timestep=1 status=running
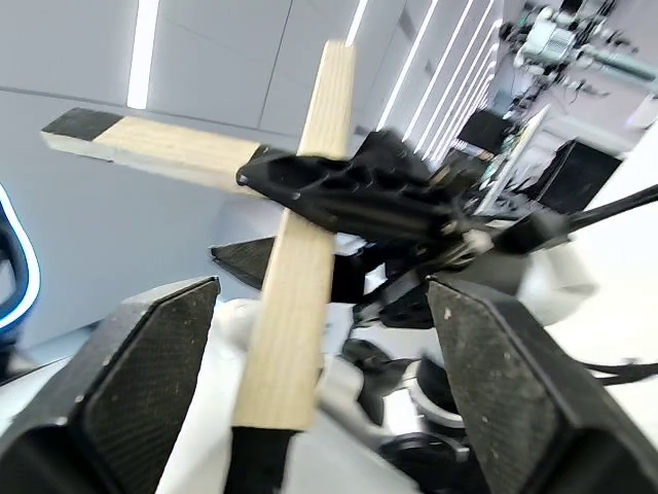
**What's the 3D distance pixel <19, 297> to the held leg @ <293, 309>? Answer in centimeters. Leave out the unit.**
19.0

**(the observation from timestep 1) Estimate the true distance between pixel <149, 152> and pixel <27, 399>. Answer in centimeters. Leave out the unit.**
11.8

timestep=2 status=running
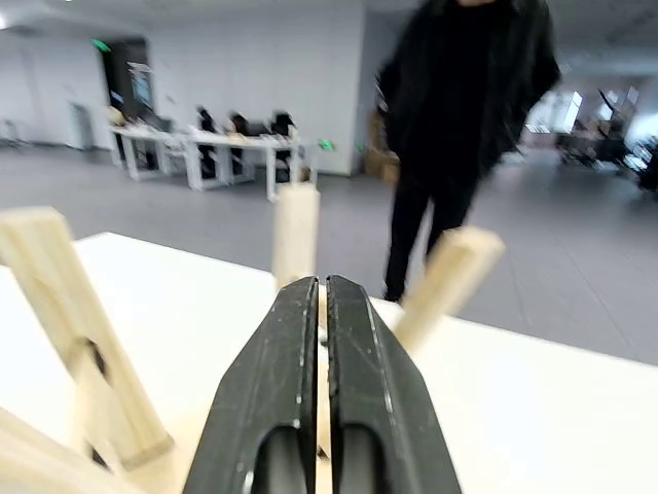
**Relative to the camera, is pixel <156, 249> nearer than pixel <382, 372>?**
nope

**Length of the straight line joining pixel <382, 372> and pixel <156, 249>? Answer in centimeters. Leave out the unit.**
74.0

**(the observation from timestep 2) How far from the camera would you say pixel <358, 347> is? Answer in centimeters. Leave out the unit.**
6.3

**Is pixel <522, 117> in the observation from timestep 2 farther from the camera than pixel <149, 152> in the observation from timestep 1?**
yep

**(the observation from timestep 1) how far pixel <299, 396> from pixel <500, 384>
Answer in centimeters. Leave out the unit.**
4.3

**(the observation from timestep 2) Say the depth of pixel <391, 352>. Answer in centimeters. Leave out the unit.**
6.4

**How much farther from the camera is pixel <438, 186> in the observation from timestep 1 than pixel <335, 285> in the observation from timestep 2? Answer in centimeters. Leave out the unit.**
3.2

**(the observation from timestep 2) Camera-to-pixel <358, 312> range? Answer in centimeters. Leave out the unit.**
7.2

